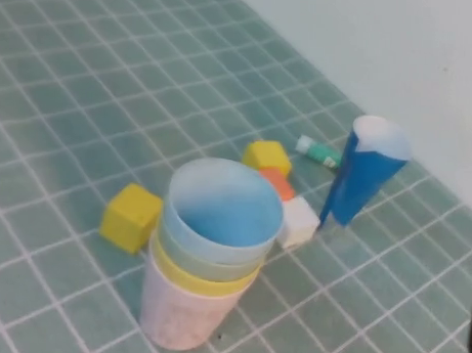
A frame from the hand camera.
Is the width of the light blue cup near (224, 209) under 13cm? -> yes
Toward the green-and-white tube, does the light blue cup need to move up or down in the image? -> up
which direction does the green-and-white tube need to be dragged to reach the light blue cup, right or left? -> left
Which way does the green-and-white tube need to move relative to the camera to reach the light blue cup, farther or closer? -> closer
